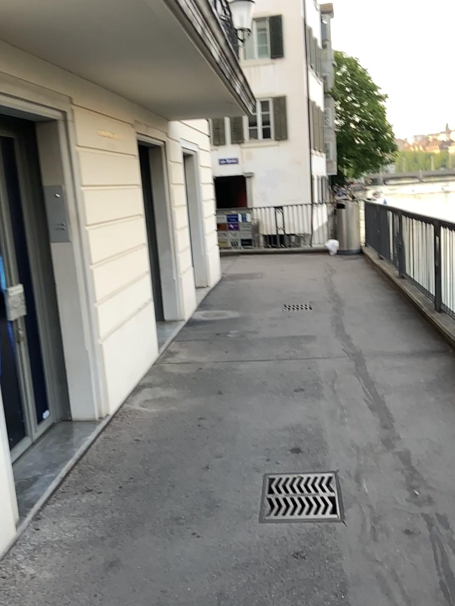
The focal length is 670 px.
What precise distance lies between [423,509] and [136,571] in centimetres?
140

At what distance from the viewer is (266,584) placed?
2.74 m

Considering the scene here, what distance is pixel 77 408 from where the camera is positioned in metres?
4.80

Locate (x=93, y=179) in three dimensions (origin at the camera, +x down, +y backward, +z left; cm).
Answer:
(-90, -495, 98)

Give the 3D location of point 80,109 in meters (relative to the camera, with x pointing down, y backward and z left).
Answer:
(-1.32, -4.66, 1.00)

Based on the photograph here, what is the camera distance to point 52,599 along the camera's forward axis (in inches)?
108

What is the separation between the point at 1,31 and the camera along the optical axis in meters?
3.31

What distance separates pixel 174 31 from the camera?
350 cm

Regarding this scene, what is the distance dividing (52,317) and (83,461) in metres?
1.11

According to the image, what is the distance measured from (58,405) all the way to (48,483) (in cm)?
100

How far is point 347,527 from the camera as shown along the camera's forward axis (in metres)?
3.14

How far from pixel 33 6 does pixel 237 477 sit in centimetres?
257

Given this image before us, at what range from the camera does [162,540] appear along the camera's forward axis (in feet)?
10.3

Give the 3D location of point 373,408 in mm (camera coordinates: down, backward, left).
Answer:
(746, -4691, -1029)

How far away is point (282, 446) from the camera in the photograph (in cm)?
419

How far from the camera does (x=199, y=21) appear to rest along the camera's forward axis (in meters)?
3.62
